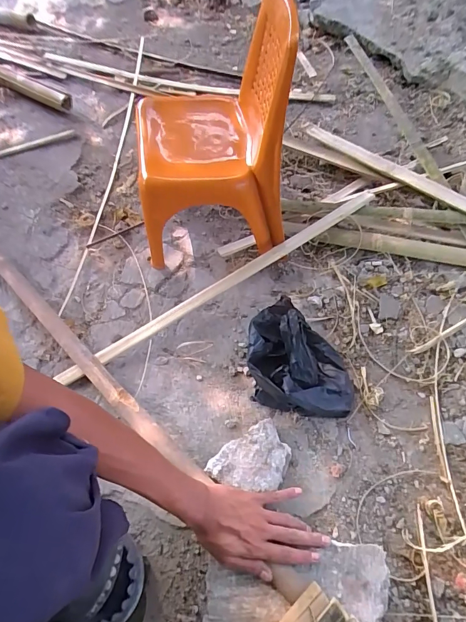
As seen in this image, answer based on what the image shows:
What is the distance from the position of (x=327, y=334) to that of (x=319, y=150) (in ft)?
1.691

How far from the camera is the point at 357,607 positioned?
0.525 metres

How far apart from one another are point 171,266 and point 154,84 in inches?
29.08

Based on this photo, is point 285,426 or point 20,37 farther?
point 20,37

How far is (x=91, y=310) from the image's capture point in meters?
0.841

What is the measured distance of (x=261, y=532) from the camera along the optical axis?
0.545 meters

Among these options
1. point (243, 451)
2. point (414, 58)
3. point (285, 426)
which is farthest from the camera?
point (414, 58)

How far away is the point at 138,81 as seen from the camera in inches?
49.48

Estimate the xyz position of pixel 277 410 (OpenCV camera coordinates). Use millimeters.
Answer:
(82, 181, 701)

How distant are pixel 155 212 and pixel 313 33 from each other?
3.291 ft

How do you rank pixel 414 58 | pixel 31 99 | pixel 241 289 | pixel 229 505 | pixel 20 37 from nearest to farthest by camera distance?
pixel 229 505 < pixel 241 289 < pixel 414 58 < pixel 31 99 < pixel 20 37

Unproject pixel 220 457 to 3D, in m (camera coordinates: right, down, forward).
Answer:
(-0.021, 0.237, 0.622)

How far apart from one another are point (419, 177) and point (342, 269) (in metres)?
0.281

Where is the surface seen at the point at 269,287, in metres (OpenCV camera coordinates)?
(0.081, -0.052, 0.851)

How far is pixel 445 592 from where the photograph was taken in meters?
0.568

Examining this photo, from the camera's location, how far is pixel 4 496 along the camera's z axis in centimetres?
20.9

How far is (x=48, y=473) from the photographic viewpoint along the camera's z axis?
0.241 metres

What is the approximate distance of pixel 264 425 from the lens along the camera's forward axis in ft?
2.146

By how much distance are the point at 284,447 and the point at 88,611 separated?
1.198ft

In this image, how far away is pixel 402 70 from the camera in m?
1.109

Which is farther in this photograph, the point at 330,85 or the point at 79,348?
the point at 330,85

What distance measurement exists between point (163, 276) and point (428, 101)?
87.1cm

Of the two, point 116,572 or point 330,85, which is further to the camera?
point 330,85
